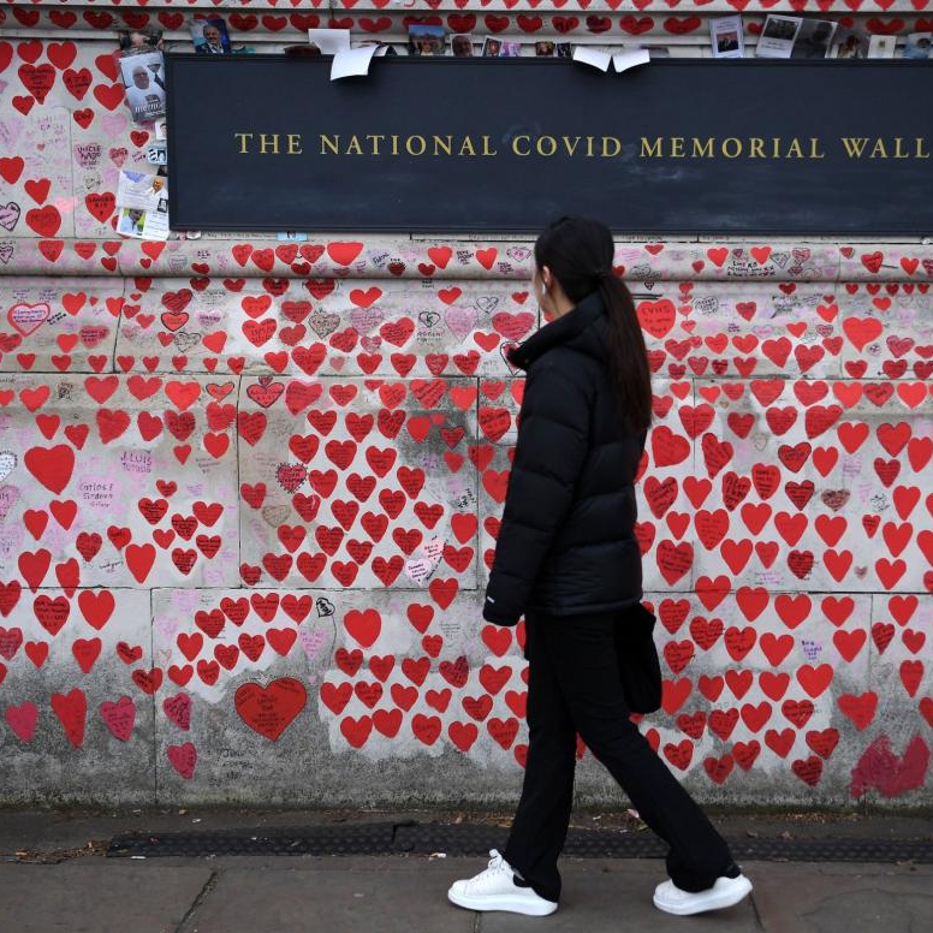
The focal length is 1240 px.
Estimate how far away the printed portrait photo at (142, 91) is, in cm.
469.1
